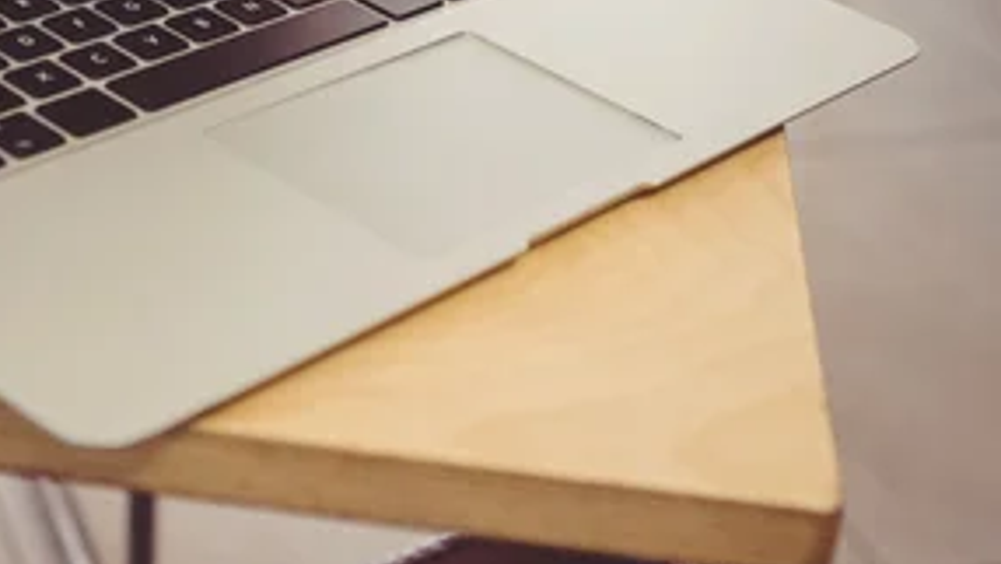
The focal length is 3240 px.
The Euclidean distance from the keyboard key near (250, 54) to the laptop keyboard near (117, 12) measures 5.0 centimeters.
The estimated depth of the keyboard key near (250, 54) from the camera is 107.7 centimeters.
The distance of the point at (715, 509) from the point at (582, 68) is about 21.9 centimeters.
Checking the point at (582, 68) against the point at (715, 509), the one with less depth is the point at (715, 509).
